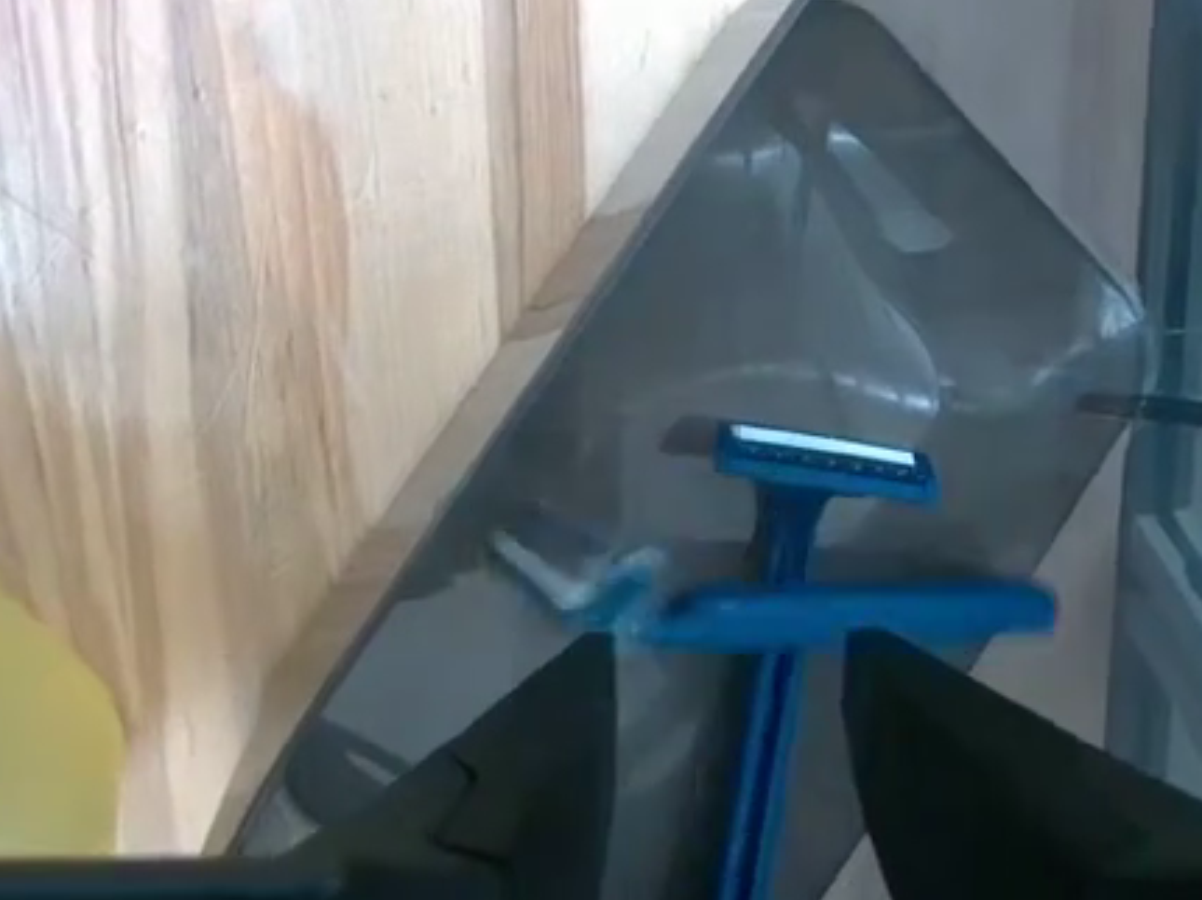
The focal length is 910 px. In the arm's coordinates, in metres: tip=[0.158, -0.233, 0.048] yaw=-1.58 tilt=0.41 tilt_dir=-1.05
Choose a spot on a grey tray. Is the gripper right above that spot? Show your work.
Grey tray: pixel (876, 292)
Spot straight below the gripper: (599, 555)
Error right in the picture ≈ 0.058 m
Error up in the picture ≈ 0.049 m
Picture right, in the arm's axes = (cos(yaw), sin(yaw)) = (cos(-1.58), sin(-1.58)) = (-0.009, -1.000)
Picture up, in the arm's axes = (-sin(yaw), cos(yaw)) = (1.000, -0.009)
Move = error right × picture right + error up × picture up = 0.058 × (-0.009, -1.000) + 0.049 × (1.000, -0.009) = (0.048, -0.058) m
New position = tip + move = (0.158, -0.233) + (0.048, -0.058) = (0.206, -0.291) m
Distance to move = √(0.048² + (-0.058)²) = 0.075 m
Lined up (within 0.02 m)? 0.075 ≥ 0.02, so no
